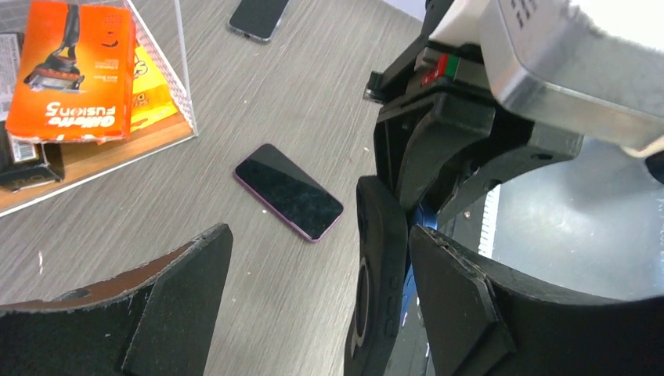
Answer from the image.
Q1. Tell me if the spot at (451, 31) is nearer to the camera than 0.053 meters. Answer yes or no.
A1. no

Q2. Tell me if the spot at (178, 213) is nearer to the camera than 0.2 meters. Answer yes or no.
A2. no

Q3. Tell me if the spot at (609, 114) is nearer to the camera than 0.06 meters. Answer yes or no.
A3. no

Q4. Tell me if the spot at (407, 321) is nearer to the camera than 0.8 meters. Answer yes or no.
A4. yes

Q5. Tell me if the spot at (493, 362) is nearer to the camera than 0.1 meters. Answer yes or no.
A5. yes

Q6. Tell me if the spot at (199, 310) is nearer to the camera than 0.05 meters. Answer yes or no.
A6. no

